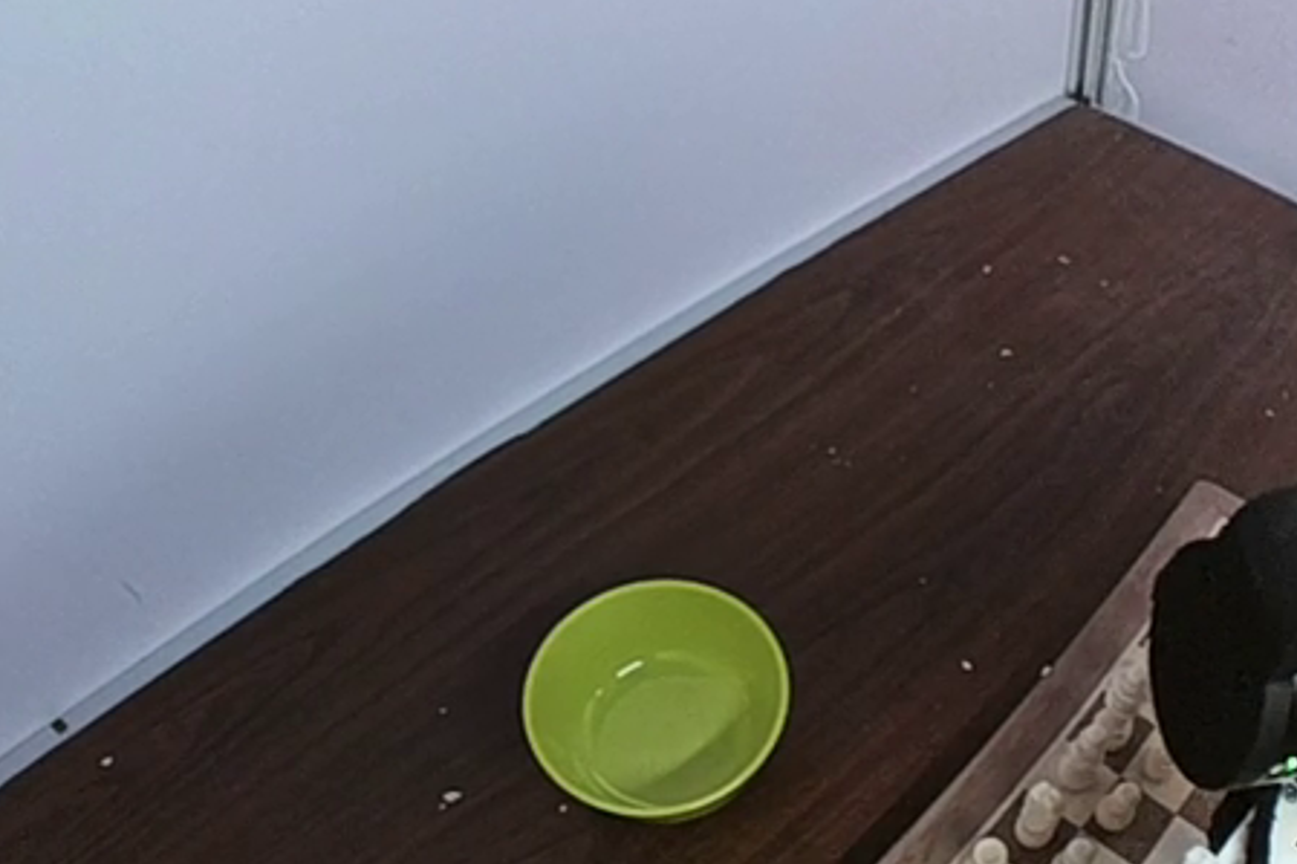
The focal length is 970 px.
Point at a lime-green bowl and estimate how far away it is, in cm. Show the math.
Pixel: (657, 689)
Opposite edges: (524, 700), (787, 700)
Span in pixels = 787 - 524 = 263 px
Real span ≈ 11.3 cm
Distance = focal length × real span / span in pixels = 970 × 11.3 / 263 = 41.7 cm
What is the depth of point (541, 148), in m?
0.525
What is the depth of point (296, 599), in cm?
51.2
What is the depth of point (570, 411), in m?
0.594
